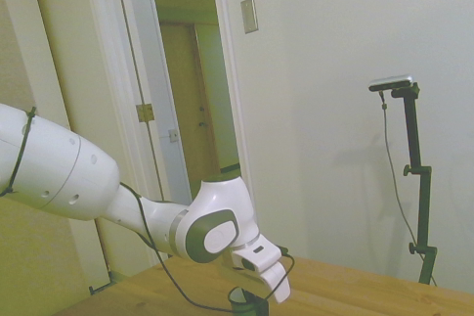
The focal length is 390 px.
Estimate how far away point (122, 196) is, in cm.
64.9
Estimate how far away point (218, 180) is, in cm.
69.0
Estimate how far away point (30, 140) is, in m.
0.440
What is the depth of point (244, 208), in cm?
71.2
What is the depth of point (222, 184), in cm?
68.5
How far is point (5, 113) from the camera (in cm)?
43.3
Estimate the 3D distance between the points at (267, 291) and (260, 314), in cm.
10.8
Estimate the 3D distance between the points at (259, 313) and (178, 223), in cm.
29.4
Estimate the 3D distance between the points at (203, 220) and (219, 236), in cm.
3.9
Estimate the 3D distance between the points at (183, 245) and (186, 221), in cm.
3.9
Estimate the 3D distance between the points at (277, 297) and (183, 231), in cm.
21.9
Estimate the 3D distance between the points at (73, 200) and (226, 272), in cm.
41.6
